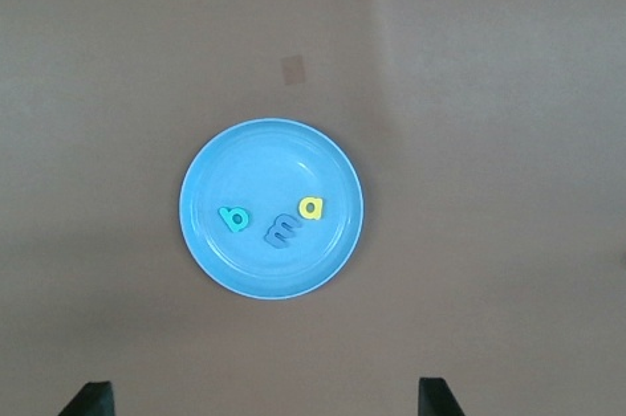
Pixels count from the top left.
How far apart are the fingertips and the blue plate at (272, 192), in centimetres? Return JSON. Answer: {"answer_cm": 41.5}
